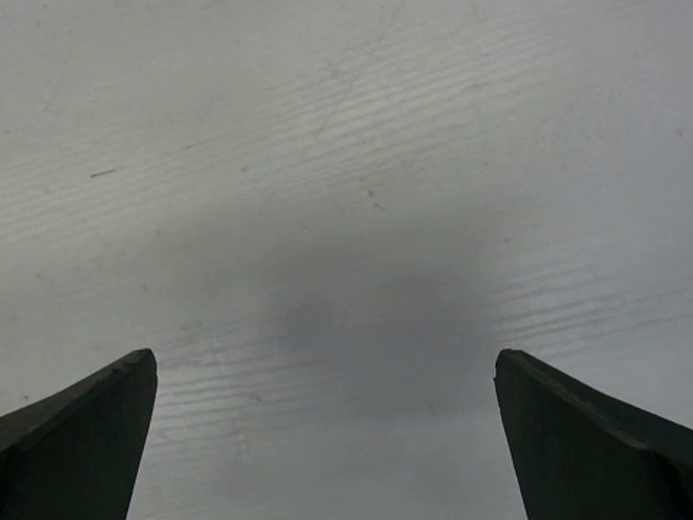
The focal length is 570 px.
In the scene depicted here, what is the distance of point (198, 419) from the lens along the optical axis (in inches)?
8.10

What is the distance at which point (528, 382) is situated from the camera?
0.126 metres

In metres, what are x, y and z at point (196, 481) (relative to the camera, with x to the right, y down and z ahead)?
(-0.057, 0.084, 0.209)

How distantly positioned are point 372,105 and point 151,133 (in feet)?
0.248

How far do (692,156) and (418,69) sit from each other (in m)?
0.090

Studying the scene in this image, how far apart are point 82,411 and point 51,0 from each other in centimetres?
15.4

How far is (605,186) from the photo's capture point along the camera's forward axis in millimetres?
184

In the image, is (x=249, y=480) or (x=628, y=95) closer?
(x=628, y=95)

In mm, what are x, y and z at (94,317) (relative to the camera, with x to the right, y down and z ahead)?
(-92, 21, 204)

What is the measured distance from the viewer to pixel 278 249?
195 mm

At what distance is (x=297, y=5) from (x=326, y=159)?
5.0 centimetres

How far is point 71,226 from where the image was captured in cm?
20.0

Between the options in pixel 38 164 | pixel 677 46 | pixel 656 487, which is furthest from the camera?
pixel 38 164

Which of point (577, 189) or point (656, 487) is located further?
point (577, 189)

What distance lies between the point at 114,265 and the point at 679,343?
0.196m

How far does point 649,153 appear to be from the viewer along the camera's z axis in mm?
182

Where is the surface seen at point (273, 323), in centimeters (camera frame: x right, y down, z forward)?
(-2.6, 2.2, 19.9)

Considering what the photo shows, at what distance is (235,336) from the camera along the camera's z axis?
20.1cm

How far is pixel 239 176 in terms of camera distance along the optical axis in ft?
0.635

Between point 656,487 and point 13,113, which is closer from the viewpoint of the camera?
point 656,487

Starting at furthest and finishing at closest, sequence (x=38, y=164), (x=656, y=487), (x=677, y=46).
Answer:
(x=38, y=164)
(x=677, y=46)
(x=656, y=487)

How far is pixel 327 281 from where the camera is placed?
195 millimetres

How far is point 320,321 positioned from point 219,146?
6.9 cm
